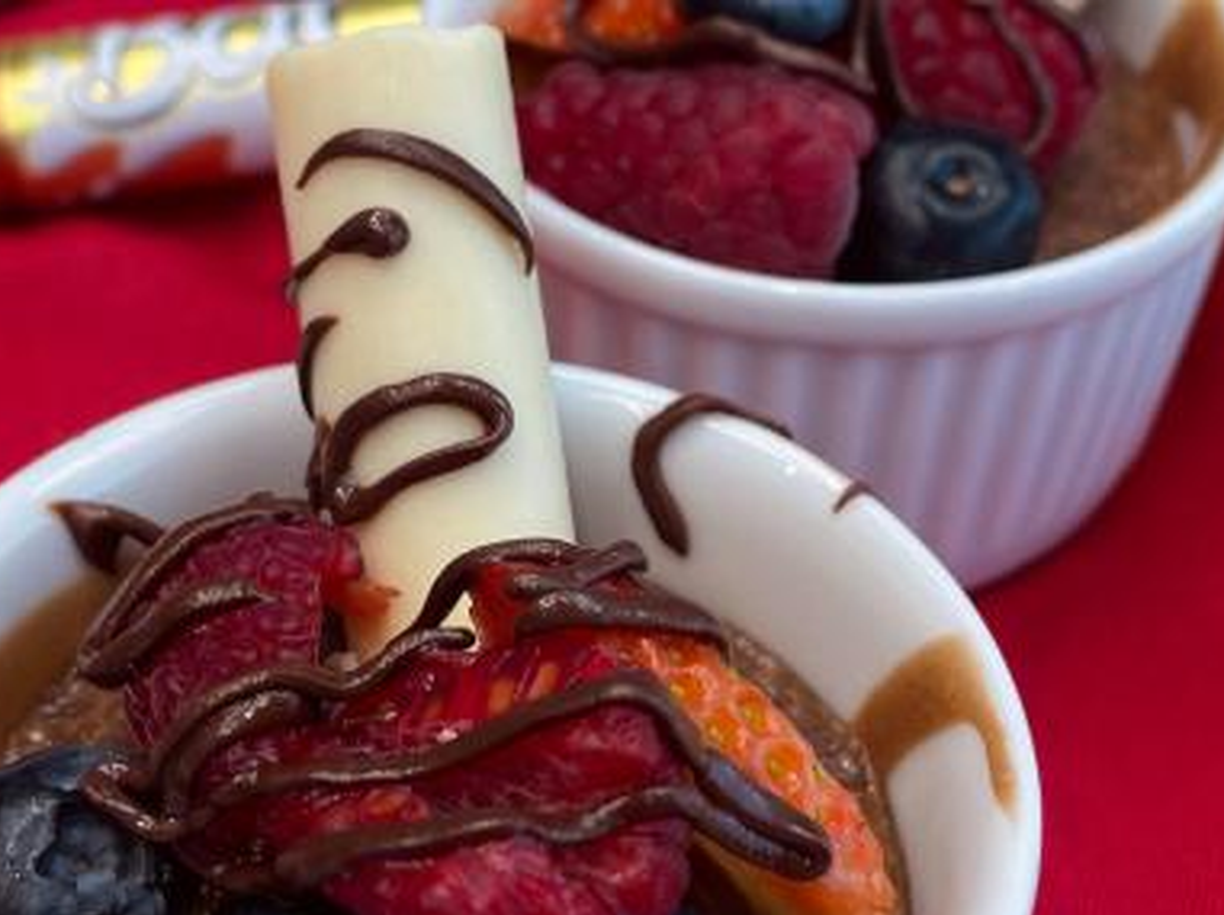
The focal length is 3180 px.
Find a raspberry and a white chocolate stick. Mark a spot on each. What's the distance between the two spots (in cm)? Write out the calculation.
Raspberry: at (505, 878), depth ≈ 19.5 cm
White chocolate stick: at (419, 293), depth ≈ 23.2 cm
Gap across the image ≈ 3.9 cm
Depth gap = 23.2 - 19.5 = 3.7 cm
Total distance = √(gap across the image² + depth gap²) = √(3.9² + 3.7²) = 5.4 cm
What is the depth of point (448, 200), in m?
0.234
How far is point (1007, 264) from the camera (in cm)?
27.1
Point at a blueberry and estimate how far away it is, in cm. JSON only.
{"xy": [49, 897], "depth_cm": 20.9}
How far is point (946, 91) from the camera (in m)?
0.279
